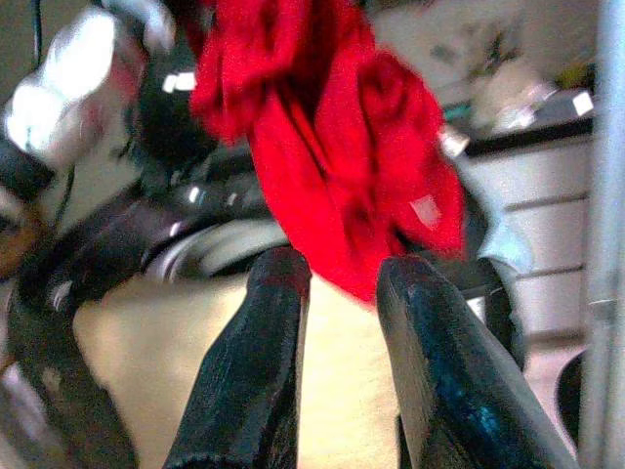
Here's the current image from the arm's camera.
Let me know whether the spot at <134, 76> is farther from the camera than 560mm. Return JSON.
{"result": false}
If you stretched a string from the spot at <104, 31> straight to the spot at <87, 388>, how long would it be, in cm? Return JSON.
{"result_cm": 34.9}
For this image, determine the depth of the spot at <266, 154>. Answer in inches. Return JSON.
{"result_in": 12.7}
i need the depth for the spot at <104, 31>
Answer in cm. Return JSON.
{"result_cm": 27.6}
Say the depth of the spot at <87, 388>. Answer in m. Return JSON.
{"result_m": 0.416}
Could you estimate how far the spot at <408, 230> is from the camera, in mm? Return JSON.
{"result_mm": 322}
